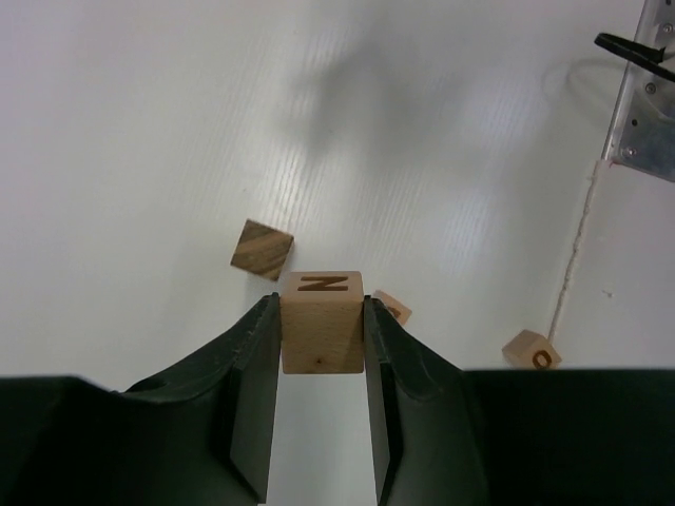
what depth is the surface at column 79, row 26 at
[inches]
Answer:
around 13.3 in
Which object has the greater depth, the surface at column 429, row 416 or the surface at column 332, row 112?
Answer:
the surface at column 332, row 112
6 in: is the surface at column 195, row 414 farther than that from the camera? Return a boolean.
Answer:
false
Of the surface at column 235, row 357 and the surface at column 485, row 192, which lies nearer to the camera?
Answer:
the surface at column 235, row 357
Estimate depth: the surface at column 111, row 246. [inches]
Answer:
around 13.5 in
Estimate the real-world distance between the surface at column 235, row 357 and the surface at column 485, row 192. [inches]
Answer:
around 13.3 in
